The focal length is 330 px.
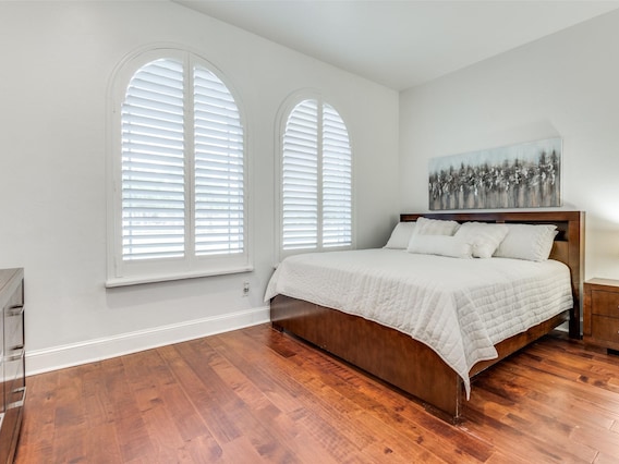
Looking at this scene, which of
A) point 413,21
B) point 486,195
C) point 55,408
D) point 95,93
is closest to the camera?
point 55,408

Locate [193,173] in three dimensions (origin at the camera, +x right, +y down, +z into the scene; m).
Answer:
(-0.98, -0.49, 2.81)

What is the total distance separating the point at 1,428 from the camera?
1.18 metres

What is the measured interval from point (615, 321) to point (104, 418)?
11.3 ft

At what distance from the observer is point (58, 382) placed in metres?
2.14

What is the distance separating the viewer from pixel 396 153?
4.50 metres

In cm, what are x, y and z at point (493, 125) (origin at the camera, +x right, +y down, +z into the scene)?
(201, -116, 350)

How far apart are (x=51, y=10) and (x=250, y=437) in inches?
117

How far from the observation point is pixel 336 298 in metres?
2.38

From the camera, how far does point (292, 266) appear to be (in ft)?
9.53

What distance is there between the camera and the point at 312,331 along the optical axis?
2.64 metres

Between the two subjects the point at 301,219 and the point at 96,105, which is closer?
the point at 96,105

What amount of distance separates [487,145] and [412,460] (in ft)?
10.8

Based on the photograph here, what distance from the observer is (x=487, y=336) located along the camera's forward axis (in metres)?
1.71

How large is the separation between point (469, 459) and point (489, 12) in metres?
3.23

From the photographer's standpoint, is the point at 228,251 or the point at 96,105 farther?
the point at 228,251

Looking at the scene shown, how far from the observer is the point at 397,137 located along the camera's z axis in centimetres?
451

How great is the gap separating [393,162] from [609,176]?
2299mm

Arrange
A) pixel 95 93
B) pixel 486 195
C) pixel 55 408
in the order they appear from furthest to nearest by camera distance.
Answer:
pixel 486 195 → pixel 95 93 → pixel 55 408

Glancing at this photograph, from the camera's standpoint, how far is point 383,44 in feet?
10.7

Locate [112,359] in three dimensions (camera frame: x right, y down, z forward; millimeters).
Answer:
(-1449, 945, 2476)

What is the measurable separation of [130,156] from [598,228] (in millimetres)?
3938

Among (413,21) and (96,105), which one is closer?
(96,105)
